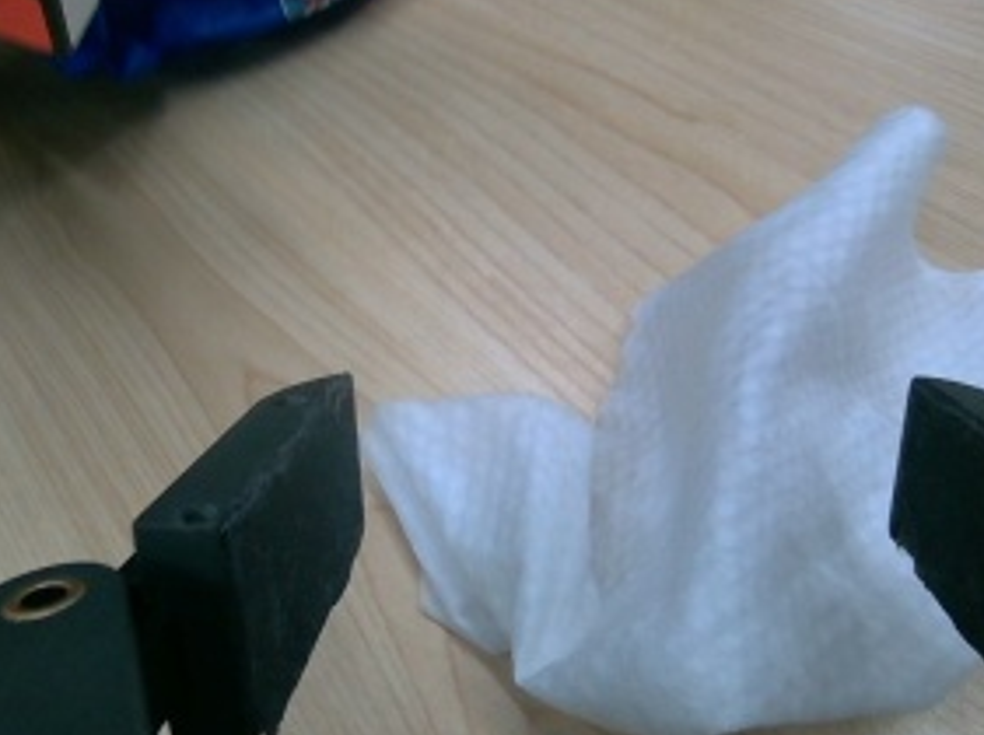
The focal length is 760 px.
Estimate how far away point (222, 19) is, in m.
0.22
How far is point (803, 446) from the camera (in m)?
0.13
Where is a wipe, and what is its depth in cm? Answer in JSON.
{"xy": [656, 551], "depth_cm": 12.5}
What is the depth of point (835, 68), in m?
0.21
